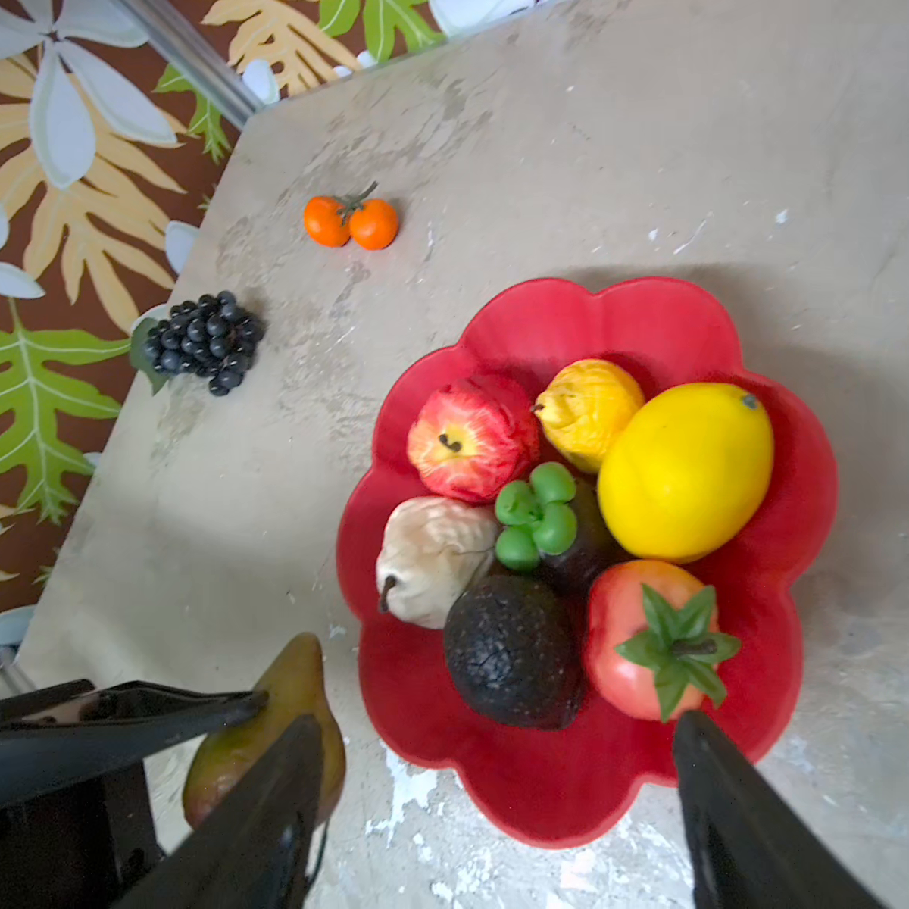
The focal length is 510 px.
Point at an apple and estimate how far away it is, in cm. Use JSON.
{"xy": [476, 430], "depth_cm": 25.8}
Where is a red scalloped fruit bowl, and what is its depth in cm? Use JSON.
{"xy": [552, 784], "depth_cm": 22.5}
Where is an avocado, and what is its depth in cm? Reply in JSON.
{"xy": [512, 645], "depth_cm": 20.7}
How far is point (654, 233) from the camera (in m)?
0.33
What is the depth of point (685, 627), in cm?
19.3
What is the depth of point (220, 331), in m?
0.49
